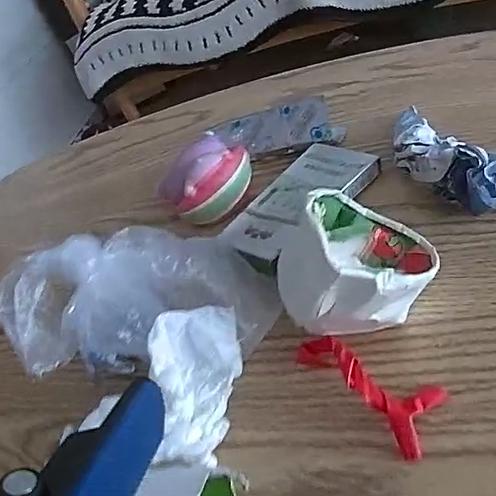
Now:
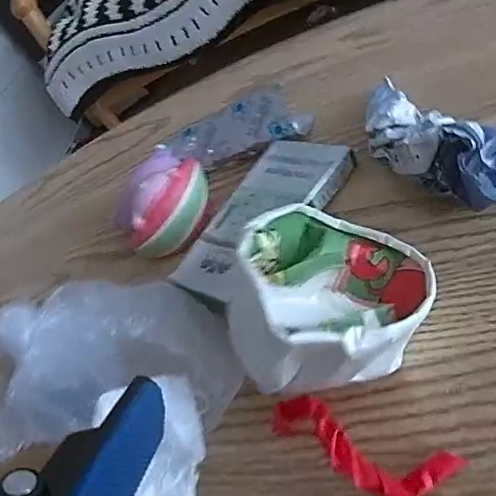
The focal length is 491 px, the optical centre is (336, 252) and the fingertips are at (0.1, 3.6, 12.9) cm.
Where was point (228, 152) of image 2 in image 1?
[271, 146]
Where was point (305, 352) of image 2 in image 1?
[346, 284]
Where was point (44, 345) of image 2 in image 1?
[106, 273]
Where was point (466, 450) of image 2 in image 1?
[450, 388]
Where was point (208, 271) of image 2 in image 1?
[252, 236]
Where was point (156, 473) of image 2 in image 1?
[195, 385]
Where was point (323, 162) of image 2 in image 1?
[354, 165]
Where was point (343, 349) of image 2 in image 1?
[375, 284]
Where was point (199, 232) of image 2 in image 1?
[241, 208]
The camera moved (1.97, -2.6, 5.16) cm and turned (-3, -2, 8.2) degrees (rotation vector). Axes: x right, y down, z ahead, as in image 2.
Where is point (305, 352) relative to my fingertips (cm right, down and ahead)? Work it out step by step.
Same point in image 1: (346, 284)
Lens distortion: small
Corrected for the turn = (346, 284) rotated by (3, 2, -8.2) degrees = (366, 255)
Disparity in y = 255 - 352 = -97 px
Pixels from centre = 255 - 252 = 3 px
Depth = (focal length · move down - pixels from centre · move ahead) / disparity = (491 · (-2.6) - 3 · 5.16) / (-97) = (-1276.6 - 15.48) / (-97) = -1292.08 / (-97) = 13.3 cm
Right of the camera = (x - centre x) · depth / focal length = (305 - 336) · 13.3 / 491 = -0.8 cm
Down from the camera = (y - centre y) · depth / focal length = (352 - 252) · 13.3 / 491 = 2.7 cm
Offset = (right, down, depth) - fingertips = (-0.8, 2.7, 13.3) - (0.1, 3.6, 12.9) = (-0.9, -0.9, 0.4) cm
Between the fingers? maybe
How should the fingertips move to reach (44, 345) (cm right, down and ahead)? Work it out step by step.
Same point in image 1: (106, 273)
Lens distortion: too large to triangulate
Estimated depth ≈ 17.9 cm
Right of the camera ≈ -12.4 cm
Down from the camera ≈ 3.9 cm
Offset = (right, down, depth) - fingertips = (-12.4, 3.9, 17.9) - (0.1, 3.6, 12.9) = (-12.5, 0.3, 5.0) cm
Between the fingers? no
